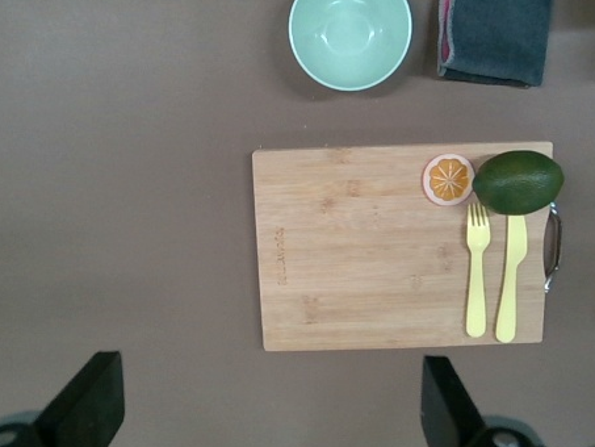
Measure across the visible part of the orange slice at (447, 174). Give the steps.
Physical size ≈ 5.6 cm
Edges: (447, 154), (447, 205)
Size in pixels = 205 - 154 = 51 px
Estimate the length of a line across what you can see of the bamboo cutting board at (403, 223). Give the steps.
Physical size ≈ 23.7 cm
Edges: (401, 146), (408, 347)
Size in pixels = √((408 - 401)² + (347 - 146)²) = 201 px
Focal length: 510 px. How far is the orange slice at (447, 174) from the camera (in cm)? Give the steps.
Depth = focal length · physical size / size in pixels = 510 · 5.6 / 51 = 56.0 cm
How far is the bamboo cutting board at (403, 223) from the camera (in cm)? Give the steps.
Depth = focal length · physical size / size in pixels = 510 · 23.7 / 201 = 60.1 cm
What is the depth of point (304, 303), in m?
0.588
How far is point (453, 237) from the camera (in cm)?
56.9
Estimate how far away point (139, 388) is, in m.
0.623
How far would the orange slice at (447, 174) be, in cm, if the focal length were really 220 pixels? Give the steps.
Depth = focal length · physical size / size in pixels = 220 · 5.6 / 51 = 24.2 cm
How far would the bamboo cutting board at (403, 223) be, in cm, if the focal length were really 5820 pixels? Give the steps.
Depth = focal length · physical size / size in pixels = 5820 · 23.7 / 201 = 686.2 cm
